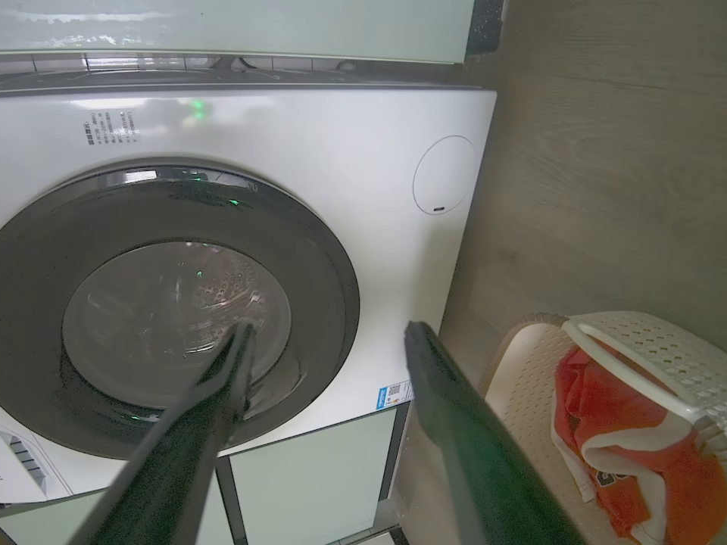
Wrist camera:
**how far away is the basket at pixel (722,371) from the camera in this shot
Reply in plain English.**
The picture puts the basket at pixel (722,371) at a depth of 0.311 meters.

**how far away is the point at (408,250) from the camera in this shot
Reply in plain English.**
The picture puts the point at (408,250) at a depth of 0.570 meters.

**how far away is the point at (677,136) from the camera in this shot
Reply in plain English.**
The picture puts the point at (677,136) at a depth of 0.384 meters.

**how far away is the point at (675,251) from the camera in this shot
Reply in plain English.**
The picture puts the point at (675,251) at a depth of 0.400 meters.

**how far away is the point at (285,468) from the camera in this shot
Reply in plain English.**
The picture puts the point at (285,468) at a depth of 0.757 meters.

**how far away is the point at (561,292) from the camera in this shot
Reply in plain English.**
The picture puts the point at (561,292) at a depth of 0.535 meters.

